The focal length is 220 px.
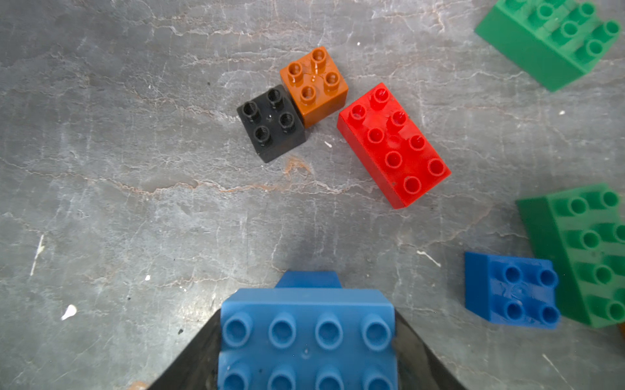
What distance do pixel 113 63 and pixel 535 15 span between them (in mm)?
281

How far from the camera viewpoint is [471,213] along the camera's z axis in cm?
13.6

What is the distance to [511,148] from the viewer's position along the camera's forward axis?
0.139 meters

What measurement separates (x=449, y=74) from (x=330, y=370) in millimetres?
175

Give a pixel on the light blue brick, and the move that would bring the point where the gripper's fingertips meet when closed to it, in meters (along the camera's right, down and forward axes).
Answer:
(306, 337), offset (-0.001, -0.003, -0.018)

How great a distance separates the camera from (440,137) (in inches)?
5.62

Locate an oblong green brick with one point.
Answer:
(581, 256)

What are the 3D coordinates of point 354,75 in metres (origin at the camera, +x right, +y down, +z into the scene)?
(0.033, -0.077, 0.152)

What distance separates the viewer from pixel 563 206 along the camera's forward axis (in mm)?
114

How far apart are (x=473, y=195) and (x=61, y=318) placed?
0.906 feet

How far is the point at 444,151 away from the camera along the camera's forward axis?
0.141 m

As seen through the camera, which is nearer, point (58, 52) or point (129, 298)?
point (129, 298)

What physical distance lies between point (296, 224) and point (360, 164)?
5.6cm

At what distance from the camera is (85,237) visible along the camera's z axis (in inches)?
5.85

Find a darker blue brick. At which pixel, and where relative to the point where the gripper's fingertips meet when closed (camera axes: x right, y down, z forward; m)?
[309,279], offset (0.001, -0.005, 0.030)

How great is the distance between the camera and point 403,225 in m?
0.137

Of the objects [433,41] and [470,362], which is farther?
[433,41]

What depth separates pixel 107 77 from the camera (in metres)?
0.163

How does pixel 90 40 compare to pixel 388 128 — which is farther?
pixel 90 40

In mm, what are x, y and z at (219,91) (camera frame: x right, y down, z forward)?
(-62, -69, 156)
